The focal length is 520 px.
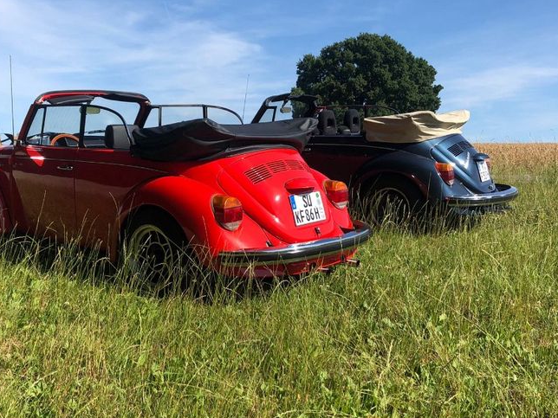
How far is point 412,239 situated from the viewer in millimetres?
5325

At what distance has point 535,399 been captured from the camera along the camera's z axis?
8.60 ft

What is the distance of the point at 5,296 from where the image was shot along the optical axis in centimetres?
350

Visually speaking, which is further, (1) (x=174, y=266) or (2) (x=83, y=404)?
(1) (x=174, y=266)

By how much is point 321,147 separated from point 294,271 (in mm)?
3271

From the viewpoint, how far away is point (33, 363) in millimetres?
2737

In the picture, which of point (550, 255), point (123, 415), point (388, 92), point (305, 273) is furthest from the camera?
point (388, 92)

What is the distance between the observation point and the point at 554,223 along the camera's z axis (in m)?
6.29

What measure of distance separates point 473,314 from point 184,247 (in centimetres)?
197

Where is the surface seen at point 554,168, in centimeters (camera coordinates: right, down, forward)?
(623, -94, 1212)

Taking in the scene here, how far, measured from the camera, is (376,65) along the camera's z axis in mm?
40670

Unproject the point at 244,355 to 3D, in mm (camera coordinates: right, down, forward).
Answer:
(-190, 794, 2873)

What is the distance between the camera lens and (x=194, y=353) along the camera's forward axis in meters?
2.94

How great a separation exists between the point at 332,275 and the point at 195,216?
131 cm

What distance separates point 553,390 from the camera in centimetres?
279

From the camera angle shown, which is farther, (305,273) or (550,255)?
(550,255)

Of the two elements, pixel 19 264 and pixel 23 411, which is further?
pixel 19 264

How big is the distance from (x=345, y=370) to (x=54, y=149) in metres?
3.23

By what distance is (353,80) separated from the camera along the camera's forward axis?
39673 millimetres

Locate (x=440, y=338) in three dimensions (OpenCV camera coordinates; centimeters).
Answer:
(94, 75, 313)

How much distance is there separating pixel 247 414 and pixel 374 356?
2.83 feet

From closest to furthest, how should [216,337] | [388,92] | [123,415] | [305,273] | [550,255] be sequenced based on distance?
[123,415] < [216,337] < [305,273] < [550,255] < [388,92]

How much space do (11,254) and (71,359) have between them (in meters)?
2.11
